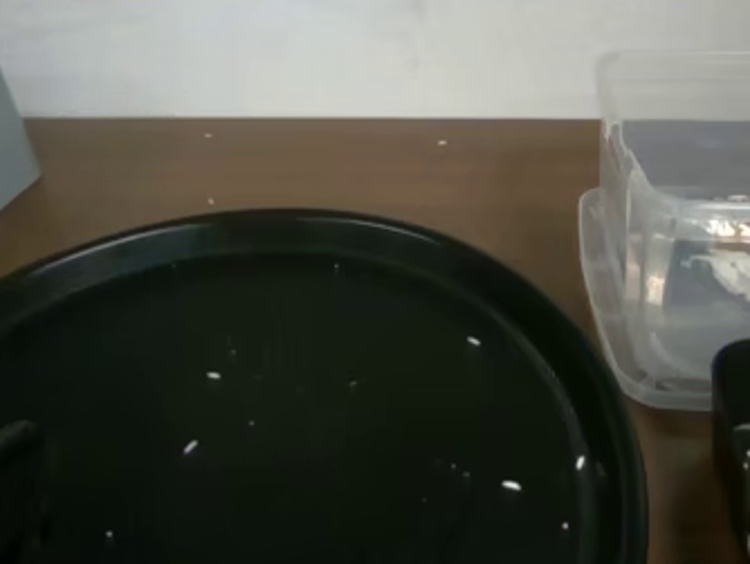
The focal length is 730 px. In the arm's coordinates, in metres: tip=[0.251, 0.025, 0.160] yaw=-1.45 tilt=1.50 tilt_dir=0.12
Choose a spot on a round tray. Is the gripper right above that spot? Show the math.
Round tray: pixel (266, 403)
Going straight down, the gripper lands: below the picture
Error right in the picture ≈ -0.071 m
Error up in the picture ≈ 0.185 m
Picture right, in the arm's axes = (cos(yaw), sin(yaw)) = (cos(-1.45), sin(-1.45)) = (0.121, -0.993)
Picture up, in the arm's axes = (-sin(yaw), cos(yaw)) = (0.993, 0.121)
Move = error right × picture right + error up × picture up = -0.071 × (0.121, -0.993) + 0.185 × (0.993, 0.121) = (0.175, 0.093) m
Goal = tip + move = (0.251, 0.025) + (0.175, 0.093) = (0.426, 0.118) m
Length of the move = √(0.175² + 0.093²) = 0.198 m
Lined up (within 0.02 m)? 0.198 ≥ 0.02, so no
